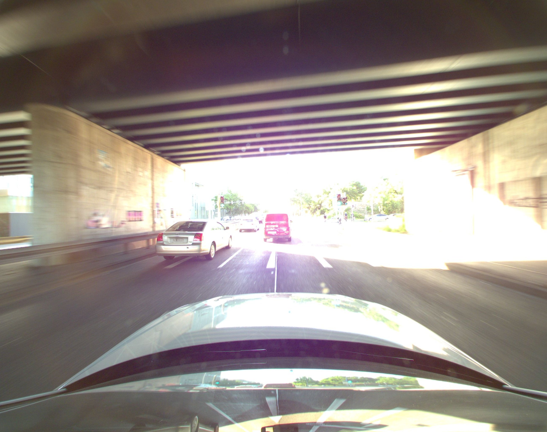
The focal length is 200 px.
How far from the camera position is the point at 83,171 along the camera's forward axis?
6.72m

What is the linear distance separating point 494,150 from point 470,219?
9.24 feet

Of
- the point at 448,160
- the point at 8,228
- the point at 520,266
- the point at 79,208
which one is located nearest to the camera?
the point at 520,266

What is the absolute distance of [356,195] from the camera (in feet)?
215

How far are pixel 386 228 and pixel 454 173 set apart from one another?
6.98 m

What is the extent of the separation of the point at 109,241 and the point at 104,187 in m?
2.17

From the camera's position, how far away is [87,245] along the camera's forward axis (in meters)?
5.99

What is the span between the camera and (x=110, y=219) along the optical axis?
782 cm

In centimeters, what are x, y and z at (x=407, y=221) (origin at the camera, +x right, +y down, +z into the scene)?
(855, 44, 1347)

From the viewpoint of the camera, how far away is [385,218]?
124 feet

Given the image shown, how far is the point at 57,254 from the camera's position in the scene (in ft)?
16.8

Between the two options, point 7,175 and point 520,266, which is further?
point 7,175

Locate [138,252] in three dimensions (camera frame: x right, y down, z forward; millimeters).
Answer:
(-5420, 1473, 8015)

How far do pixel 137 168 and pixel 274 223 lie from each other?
23.8 ft

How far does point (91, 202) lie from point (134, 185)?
236 cm

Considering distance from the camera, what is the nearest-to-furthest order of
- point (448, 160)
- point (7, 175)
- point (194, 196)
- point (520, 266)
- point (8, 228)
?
point (520, 266) → point (448, 160) → point (7, 175) → point (8, 228) → point (194, 196)

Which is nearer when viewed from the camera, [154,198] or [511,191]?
[511,191]

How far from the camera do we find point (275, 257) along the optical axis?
25.2 feet

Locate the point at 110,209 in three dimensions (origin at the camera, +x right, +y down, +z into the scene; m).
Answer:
(-6.40, -0.20, 7.85)

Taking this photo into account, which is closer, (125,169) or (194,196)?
(125,169)

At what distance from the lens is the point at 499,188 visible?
7.76 metres

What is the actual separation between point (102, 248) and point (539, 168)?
591 inches

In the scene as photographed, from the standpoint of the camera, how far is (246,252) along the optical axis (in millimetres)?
8824
